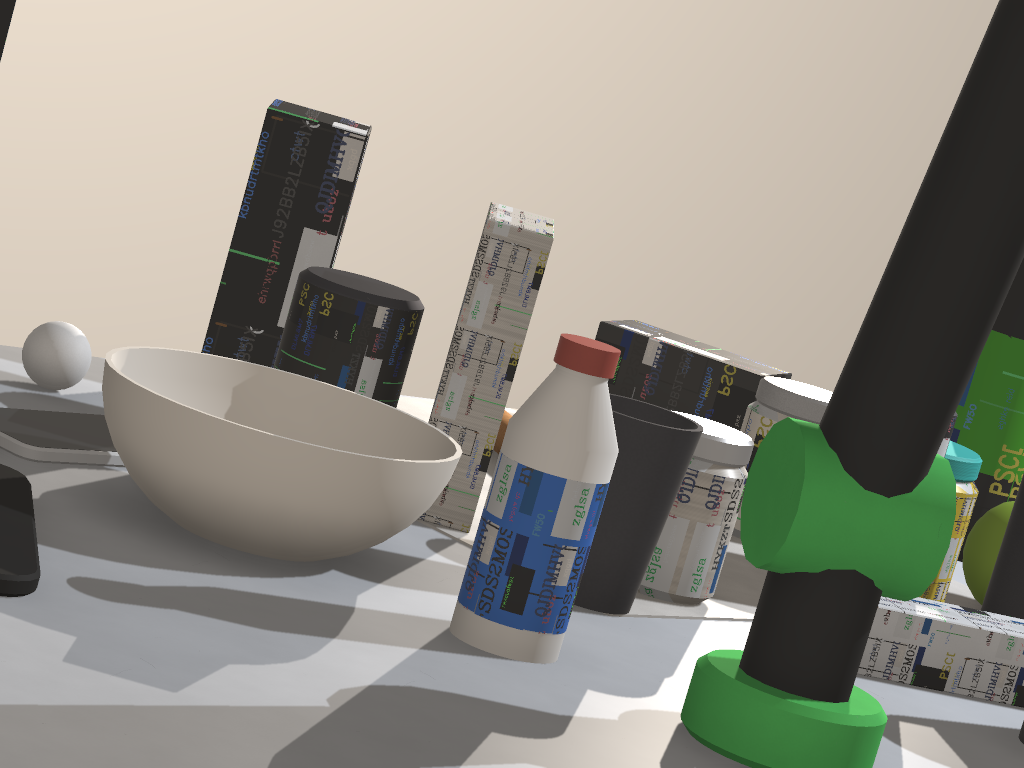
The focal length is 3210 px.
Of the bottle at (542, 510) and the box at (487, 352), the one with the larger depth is the box.
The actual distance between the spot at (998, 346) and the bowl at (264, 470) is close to 0.7 m.
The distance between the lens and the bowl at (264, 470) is 1.5 m.
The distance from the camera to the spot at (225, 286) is 1.9 m.
